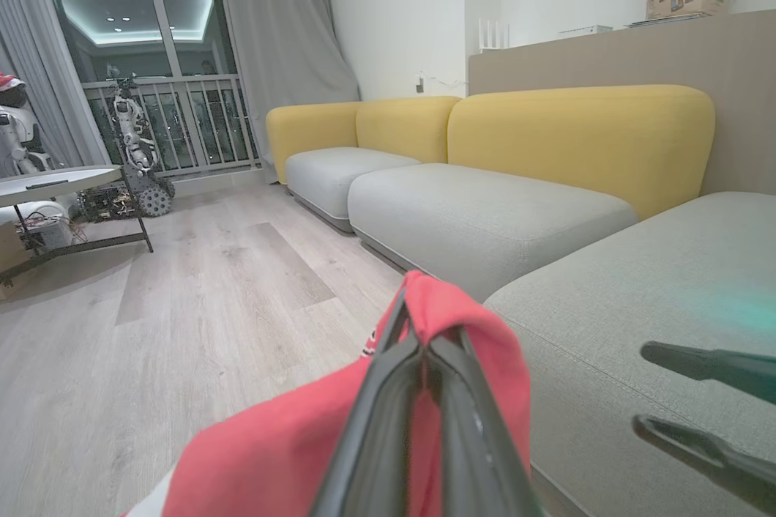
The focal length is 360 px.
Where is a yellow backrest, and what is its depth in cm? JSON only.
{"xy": [613, 140], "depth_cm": 123.0}
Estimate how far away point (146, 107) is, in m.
3.21
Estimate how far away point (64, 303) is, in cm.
145.3
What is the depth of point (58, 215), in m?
2.22
